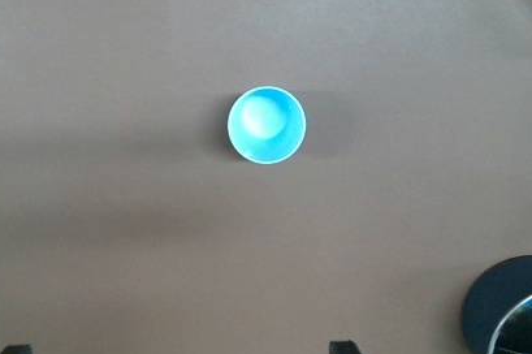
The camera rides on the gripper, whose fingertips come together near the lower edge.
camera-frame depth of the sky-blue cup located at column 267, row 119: 55 centimetres
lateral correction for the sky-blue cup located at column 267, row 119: 7 centimetres right
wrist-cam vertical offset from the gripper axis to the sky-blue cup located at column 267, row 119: 7 centimetres up
